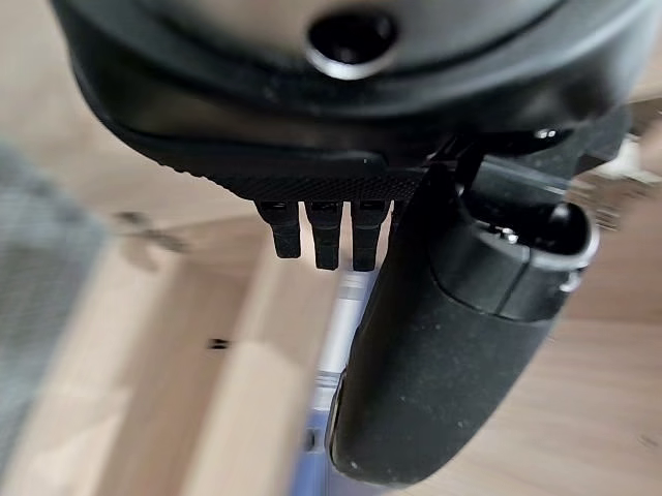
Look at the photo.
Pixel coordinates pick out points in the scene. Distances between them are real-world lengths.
- need distance pixel (413, 295) to pixel (85, 431)
- distance from pixel (413, 295) to pixel (85, 431) is roughly 669 mm
- need distance pixel (150, 118) to pixel (381, 421)
- distance from pixel (150, 118) to pixel (381, 421) is roughly 73 mm
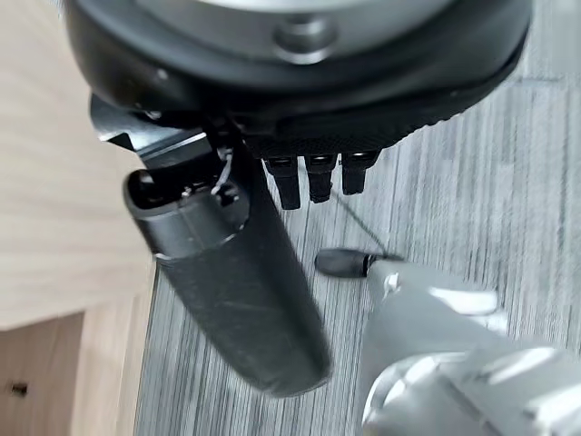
- need distance pixel (405, 93) to pixel (504, 149)
- distance from pixel (405, 93) to pixel (504, 149) is roughly 679 mm
- need distance pixel (487, 367) to pixel (370, 159)
- distance from pixel (487, 367) to pixel (370, 159) is roughly 164 mm
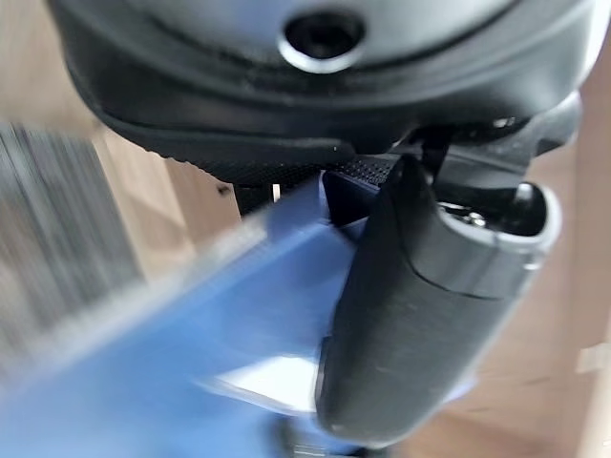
- need distance pixel (73, 187) to pixel (187, 82)
- distance from pixel (73, 187) to pixel (187, 82) is roughly 724 mm
- need distance pixel (21, 191) to pixel (421, 313)
- distance from pixel (21, 191) to pixel (421, 313) is roughly 733 mm
